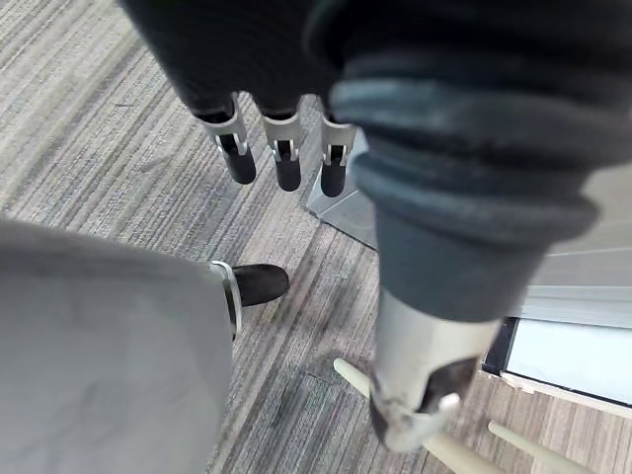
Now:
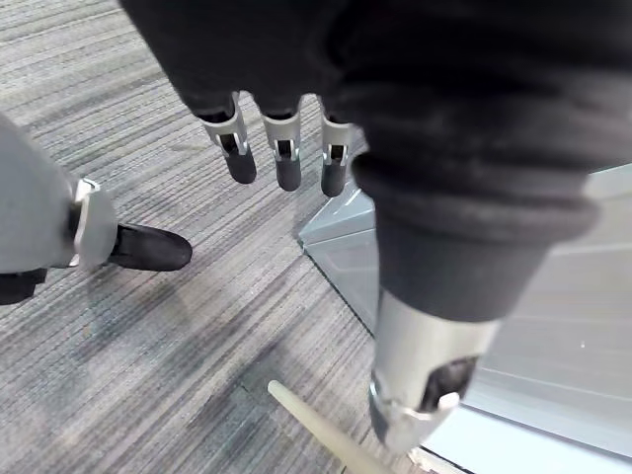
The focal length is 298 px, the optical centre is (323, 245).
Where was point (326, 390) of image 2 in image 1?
hidden
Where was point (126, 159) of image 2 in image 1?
[105, 201]
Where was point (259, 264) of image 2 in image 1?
[278, 252]
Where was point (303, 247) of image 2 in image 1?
[318, 217]
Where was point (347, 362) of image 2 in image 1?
hidden
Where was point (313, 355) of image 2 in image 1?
[369, 320]
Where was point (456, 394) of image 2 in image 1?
on the gripper
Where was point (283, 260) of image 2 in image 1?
[302, 238]
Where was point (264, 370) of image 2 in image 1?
[324, 353]
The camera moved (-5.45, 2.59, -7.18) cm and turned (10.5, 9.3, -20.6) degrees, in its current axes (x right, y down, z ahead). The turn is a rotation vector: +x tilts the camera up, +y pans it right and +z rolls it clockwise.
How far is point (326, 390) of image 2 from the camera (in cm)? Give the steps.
Same point in image 1: hidden, so can't triangulate
Depth ≈ 60.7 cm
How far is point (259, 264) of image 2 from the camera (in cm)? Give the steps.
Same point in image 1: (278, 252)
Lens distortion: small
Without the rotation = (278, 252) rotated by (-10.5, -9.3, 20.6) degrees = (217, 281)
Disparity in x = 217 - 259 = -42 px
Pixels from centre = 217 - 323 = -106 px
Depth = (focal length × move right - pixels from centre × move ahead) / disparity = (298 × (-5.45) - (-106) × (-7.18)) / (-42) = (-1624.1 - 761.08) / (-42) = -2385.18 / (-42) = 56.8 cm
